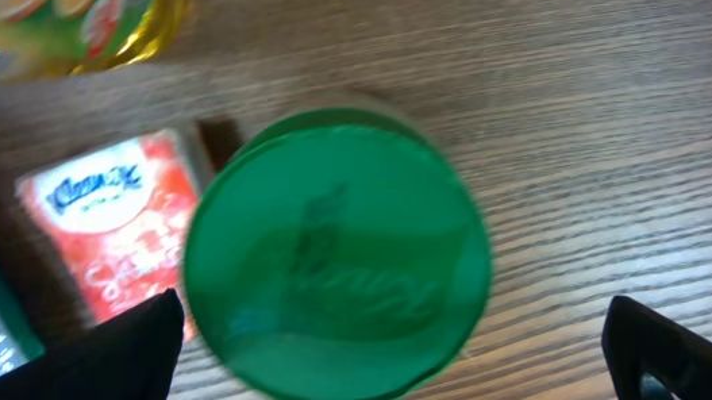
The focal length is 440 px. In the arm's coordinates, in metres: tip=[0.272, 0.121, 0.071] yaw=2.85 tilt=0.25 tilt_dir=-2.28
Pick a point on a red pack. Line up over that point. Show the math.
Red pack: pixel (110, 202)
Going straight down, the gripper lands at: (391, 316)
Gap right in the picture ≈ -0.086 m
Gap up in the picture ≈ 0.011 m
Picture right, in the arm's axes = (cos(yaw), sin(yaw)) = (cos(2.85), sin(2.85)) = (-0.958, 0.287)
Picture up, in the arm's axes = (-sin(yaw), cos(yaw)) = (-0.287, -0.958)
Move = gap right × picture right + gap up × picture up = -0.086 × (-0.958, 0.287) + 0.011 × (-0.287, -0.958) = (0.079, -0.035) m
New position = tip + move = (0.272, 0.121) + (0.079, -0.035) = (0.351, 0.086) m
Distance to move = √(0.079² + (-0.035)²) = 0.086 m
Lined up to begin with (within 0.02 m)? 0.086 ≥ 0.02, so no
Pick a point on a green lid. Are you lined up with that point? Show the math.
Green lid: pixel (338, 257)
Going straight down, the gripper lands at: (391, 316)
Gap right in the picture ≈ -0.012 m
Gap up in the picture ≈ 0.014 m
Picture right, in the arm's axes = (cos(yaw), sin(yaw)) = (cos(2.85), sin(2.85)) = (-0.958, 0.287)
Picture up, in the arm's axes = (-sin(yaw), cos(yaw)) = (-0.287, -0.958)
Move = gap right × picture right + gap up × picture up = -0.012 × (-0.958, 0.287) + 0.014 × (-0.287, -0.958) = (0.007, -0.017) m
New position = tip + move = (0.272, 0.121) + (0.007, -0.017) = (0.279, 0.104) m
Distance to move = √(0.007² + (-0.017)²) = 0.018 m
Lined up (within 0.02 m)? 0.018 < 0.02, so yes
